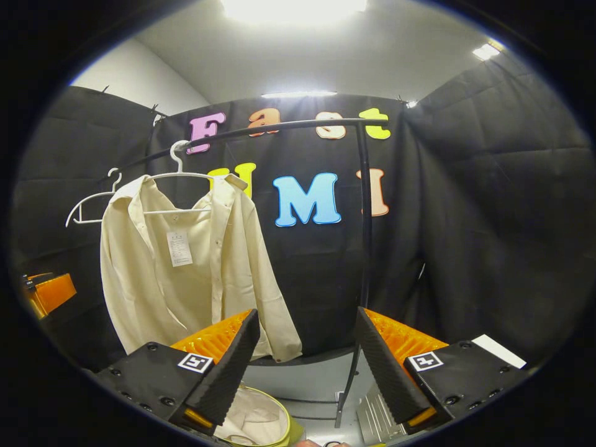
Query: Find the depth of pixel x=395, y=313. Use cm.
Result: 106.5 cm.
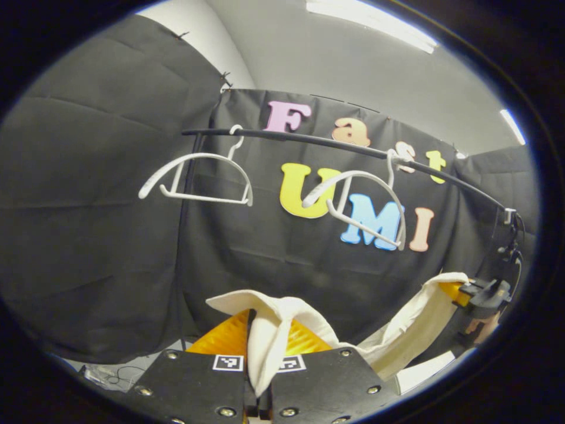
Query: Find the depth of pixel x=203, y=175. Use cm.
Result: 94.5 cm.
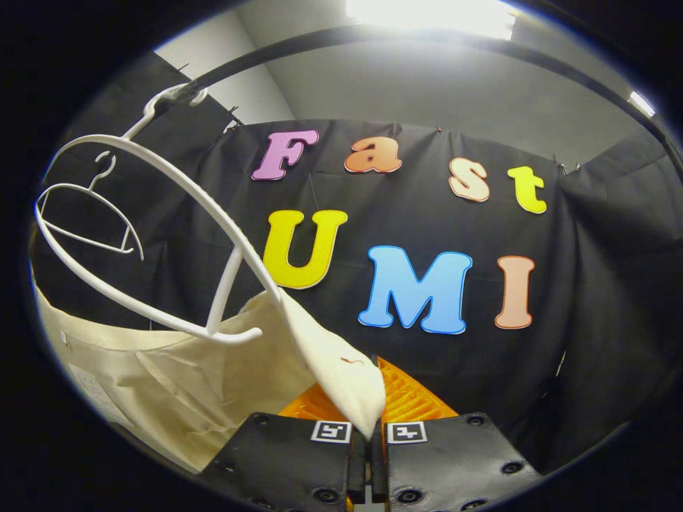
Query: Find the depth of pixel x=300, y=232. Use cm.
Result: 76.5 cm.
